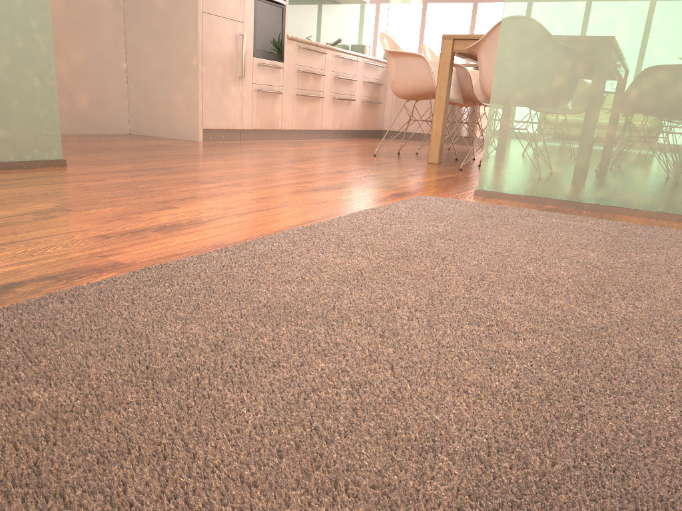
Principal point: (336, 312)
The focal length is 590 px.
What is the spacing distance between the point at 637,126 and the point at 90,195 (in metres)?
1.95

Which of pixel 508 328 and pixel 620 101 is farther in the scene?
pixel 620 101

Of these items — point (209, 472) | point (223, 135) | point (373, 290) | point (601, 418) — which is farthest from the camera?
point (223, 135)

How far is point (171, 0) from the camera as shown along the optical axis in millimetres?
4271

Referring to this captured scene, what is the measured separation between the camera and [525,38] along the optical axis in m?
2.28

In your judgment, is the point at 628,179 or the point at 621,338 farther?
the point at 628,179

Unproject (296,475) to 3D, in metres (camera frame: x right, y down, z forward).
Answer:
(-0.03, 0.14, 0.50)

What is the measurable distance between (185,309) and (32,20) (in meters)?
2.04

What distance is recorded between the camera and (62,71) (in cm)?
415

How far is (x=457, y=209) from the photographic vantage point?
1991 millimetres

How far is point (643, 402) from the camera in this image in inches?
26.5

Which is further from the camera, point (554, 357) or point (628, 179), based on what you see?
point (628, 179)

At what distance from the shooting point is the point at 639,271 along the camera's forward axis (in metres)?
1.28

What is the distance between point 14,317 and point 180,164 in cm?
228

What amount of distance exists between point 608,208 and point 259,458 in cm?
217

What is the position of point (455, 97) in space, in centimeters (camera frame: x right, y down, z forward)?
(88, -159, 435)

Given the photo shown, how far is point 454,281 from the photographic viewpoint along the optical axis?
1107 mm

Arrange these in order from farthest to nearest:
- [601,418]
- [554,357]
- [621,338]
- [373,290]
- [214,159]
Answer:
[214,159] > [373,290] > [621,338] > [554,357] > [601,418]

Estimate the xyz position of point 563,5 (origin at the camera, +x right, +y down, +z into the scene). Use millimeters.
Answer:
(848, -1146, 2192)

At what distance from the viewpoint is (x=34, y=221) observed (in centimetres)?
145

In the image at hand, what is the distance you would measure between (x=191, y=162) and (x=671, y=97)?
7.03 ft

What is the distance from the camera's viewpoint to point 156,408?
1.90 feet

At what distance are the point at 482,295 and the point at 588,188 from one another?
1549 mm
